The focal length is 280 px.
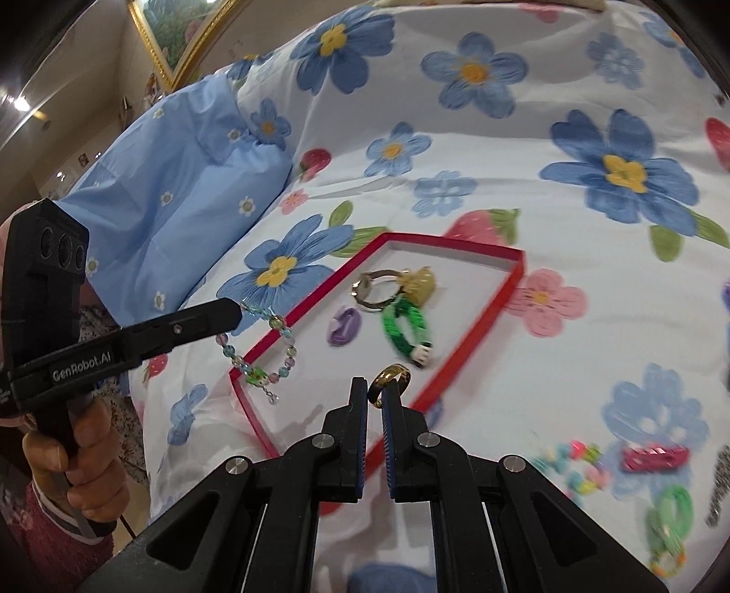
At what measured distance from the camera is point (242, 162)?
62.7 centimetres

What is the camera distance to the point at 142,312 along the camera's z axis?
531 mm

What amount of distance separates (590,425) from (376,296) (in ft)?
0.853

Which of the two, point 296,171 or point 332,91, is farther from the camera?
point 296,171

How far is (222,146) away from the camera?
25.90 inches

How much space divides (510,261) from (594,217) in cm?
14.2

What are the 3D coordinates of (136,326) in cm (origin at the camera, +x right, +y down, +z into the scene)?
(-10.4, 0.6, 9.2)

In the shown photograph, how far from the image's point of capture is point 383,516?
153mm

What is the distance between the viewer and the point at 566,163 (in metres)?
0.307

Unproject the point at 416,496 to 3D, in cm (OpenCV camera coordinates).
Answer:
(1.3, 5.1, 6.6)

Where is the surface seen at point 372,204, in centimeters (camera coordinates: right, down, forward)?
(0.4, -19.4, 47.5)

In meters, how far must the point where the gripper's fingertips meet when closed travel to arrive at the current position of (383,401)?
0.022

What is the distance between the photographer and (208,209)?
57.4 cm

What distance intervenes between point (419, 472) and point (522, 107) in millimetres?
511

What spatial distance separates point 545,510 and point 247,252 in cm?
62.7

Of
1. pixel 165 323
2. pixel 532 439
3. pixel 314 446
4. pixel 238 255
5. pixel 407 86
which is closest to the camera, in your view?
pixel 314 446

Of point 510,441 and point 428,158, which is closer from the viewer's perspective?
point 510,441

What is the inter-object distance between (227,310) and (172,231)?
0.613 meters

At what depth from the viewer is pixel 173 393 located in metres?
0.343

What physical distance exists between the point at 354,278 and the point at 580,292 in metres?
0.270

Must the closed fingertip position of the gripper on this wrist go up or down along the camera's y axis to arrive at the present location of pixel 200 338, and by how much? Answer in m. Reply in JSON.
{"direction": "up", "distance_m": 0.023}

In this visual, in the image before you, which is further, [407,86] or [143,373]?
[143,373]

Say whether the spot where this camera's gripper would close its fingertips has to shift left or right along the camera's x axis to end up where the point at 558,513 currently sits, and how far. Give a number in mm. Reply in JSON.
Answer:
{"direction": "right", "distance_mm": 45}

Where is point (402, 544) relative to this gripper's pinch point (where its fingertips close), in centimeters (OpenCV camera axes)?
(1.9, 11.1, 0.4)

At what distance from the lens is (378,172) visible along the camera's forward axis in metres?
0.494

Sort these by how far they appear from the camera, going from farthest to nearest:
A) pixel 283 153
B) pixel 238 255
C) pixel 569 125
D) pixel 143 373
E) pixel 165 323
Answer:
pixel 283 153
pixel 238 255
pixel 143 373
pixel 569 125
pixel 165 323

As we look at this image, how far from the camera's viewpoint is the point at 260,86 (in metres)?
0.529
